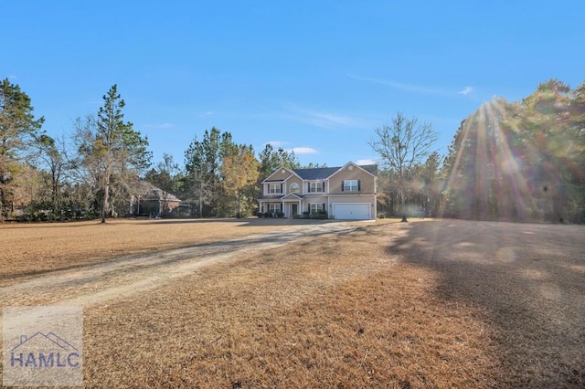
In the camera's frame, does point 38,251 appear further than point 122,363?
Yes

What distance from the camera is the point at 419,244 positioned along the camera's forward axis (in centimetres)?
1212

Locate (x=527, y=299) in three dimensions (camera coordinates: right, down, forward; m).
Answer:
(4.13, 1.84, 5.10)

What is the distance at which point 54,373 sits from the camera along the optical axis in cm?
302

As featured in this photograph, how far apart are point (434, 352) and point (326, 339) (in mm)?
1252

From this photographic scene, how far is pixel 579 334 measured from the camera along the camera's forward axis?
3.77m

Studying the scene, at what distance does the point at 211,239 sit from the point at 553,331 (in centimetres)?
1250

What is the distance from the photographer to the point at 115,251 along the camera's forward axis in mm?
10562

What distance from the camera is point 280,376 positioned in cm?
293

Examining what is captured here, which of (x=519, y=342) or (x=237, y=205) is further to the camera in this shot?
(x=237, y=205)

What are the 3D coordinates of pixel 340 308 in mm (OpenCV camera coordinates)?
(775, 1837, 4691)

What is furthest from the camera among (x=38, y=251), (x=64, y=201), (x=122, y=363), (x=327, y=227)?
(x=64, y=201)

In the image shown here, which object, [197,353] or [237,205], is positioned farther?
[237,205]

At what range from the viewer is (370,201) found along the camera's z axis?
33625 millimetres

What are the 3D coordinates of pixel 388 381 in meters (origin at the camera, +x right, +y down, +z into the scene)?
(0.95, 1.83, 2.85)

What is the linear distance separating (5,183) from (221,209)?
22818 millimetres

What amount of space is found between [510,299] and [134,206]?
167ft

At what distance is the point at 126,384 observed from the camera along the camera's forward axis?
281cm

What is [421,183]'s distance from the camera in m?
43.5

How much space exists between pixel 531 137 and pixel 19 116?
54265 millimetres

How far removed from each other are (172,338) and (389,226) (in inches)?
834

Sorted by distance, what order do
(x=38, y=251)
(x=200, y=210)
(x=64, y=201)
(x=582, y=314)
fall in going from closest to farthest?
(x=582, y=314)
(x=38, y=251)
(x=64, y=201)
(x=200, y=210)

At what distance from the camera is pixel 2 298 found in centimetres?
533
